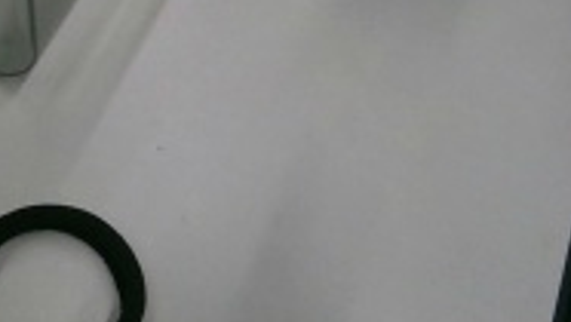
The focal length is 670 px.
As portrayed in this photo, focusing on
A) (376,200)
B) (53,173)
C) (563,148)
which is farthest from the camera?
(563,148)

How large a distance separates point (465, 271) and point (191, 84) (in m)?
0.092

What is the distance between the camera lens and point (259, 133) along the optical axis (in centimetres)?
19.3

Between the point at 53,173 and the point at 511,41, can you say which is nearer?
the point at 53,173

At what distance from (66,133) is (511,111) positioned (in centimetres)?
13.6

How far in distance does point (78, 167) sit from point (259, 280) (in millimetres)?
56

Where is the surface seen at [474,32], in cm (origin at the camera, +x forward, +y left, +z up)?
(23.4, -6.0, 4.2)

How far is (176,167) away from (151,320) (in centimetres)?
4.3

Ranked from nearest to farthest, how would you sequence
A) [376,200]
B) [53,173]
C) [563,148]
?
[53,173], [376,200], [563,148]

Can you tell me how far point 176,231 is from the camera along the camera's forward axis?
171mm

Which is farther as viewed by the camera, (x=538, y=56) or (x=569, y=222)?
(x=538, y=56)

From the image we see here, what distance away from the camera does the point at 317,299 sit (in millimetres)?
173

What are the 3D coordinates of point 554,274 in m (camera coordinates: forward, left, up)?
(0.195, -0.072, -0.031)

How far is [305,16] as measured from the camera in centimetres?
21.9

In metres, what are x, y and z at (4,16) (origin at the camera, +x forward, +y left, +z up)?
(0.155, 0.068, 0.035)

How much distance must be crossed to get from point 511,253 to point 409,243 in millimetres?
29

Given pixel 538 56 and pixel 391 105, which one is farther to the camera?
pixel 538 56

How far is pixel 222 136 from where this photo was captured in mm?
189

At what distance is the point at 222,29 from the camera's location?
208 millimetres

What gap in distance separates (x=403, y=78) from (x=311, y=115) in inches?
1.37

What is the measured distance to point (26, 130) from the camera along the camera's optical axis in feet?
0.569

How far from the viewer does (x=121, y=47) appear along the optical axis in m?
0.195

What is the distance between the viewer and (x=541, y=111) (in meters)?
0.224
